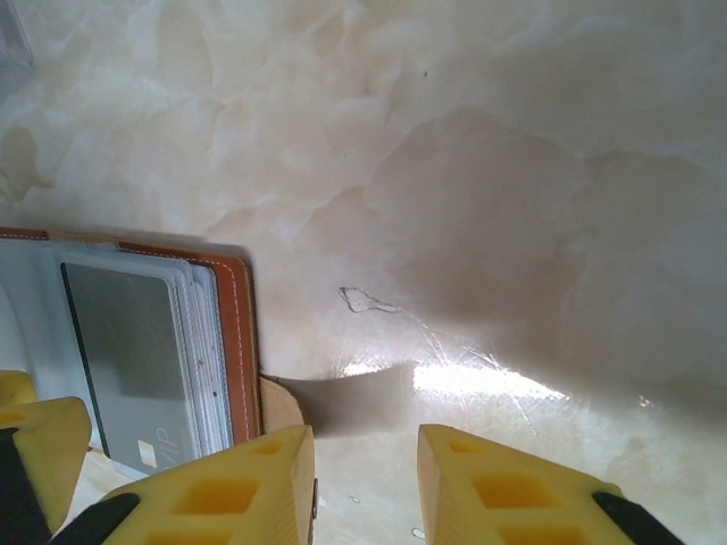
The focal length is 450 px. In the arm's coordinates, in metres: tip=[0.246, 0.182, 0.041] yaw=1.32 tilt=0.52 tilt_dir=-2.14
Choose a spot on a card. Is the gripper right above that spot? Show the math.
Card: at (123, 351)
Where the gripper would land: (423, 376)
Error right in the image ≈ -0.106 m
Error up in the image ≈ -0.010 m, after correcting for the viewing angle (in raw pixels, the point is above the landing spot)
Image right, in the arm's axes = (cos(yaw), sin(yaw)) = (cos(1.32), sin(1.32)) = (0.248, 0.969)
Image up, in the arm's axes = (-sin(yaw), cos(yaw)) = (-0.969, 0.248)
Move = error right × image right + error up × image up = -0.106 × (0.248, 0.969) + (-0.010) × (-0.969, 0.248) = (-0.017, -0.105) m
New position = tip + move = (0.246, 0.182) + (-0.017, -0.105) = (0.229, 0.077) m
Length of the move = √((-0.017)² + (-0.105)²) = 0.106 m
Lined up (within 0.02 m)? 0.106 ≥ 0.02, so no
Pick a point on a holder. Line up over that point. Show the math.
Holder: at (237, 341)
Where the gripper would land: (423, 376)
Error right in the image ≈ -0.060 m
Error up in the image ≈ 0.001 m
Image right, in the arm's axes = (cos(yaw), sin(yaw)) = (cos(1.32), sin(1.32)) = (0.248, 0.969)
Image up, in the arm's axes = (-sin(yaw), cos(yaw)) = (-0.969, 0.248)
Move = error right × image right + error up × image up = -0.060 × (0.248, 0.969) + 0.001 × (-0.969, 0.248) = (-0.016, -0.058) m
New position = tip + move = (0.246, 0.182) + (-0.016, -0.058) = (0.230, 0.124) m
Length of the move = √((-0.016)² + (-0.058)²) = 0.060 m
Lined up already (within 0.02 m)? 0.060 ≥ 0.02, so no
